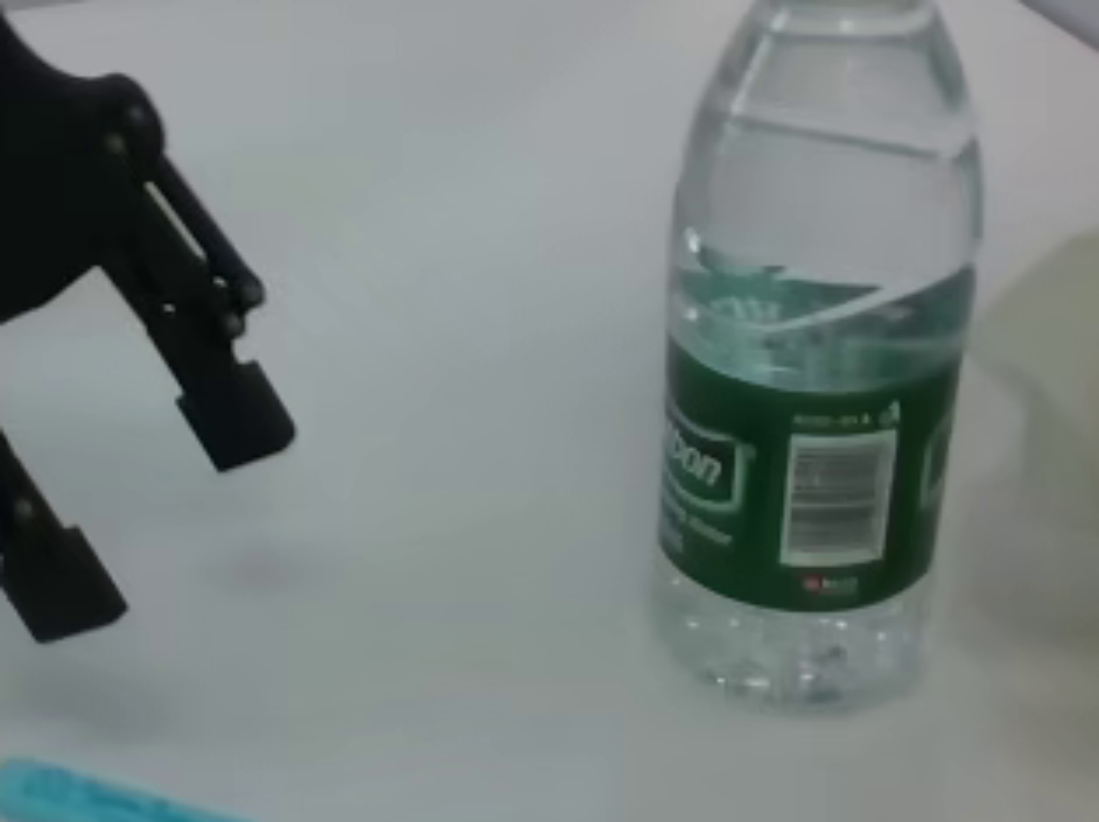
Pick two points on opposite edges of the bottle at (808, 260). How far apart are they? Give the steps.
Real size ≈ 5.5 cm
Edge pixels: (674, 246), (970, 279)
Apparent size = sqrt((970 - 674)^2 + (279 - 246)^2) = 298 px
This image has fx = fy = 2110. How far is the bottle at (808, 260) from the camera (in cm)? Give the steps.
Depth = focal length * real size / apparent size = 2110 * 5.5 / 298 = 38.9 cm
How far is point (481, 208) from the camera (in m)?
0.670
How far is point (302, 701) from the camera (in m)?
0.469
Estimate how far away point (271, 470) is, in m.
0.549
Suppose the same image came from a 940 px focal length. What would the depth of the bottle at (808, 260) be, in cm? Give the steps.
Depth = focal length * real size / apparent size = 940 * 5.5 / 298 = 17.3 cm
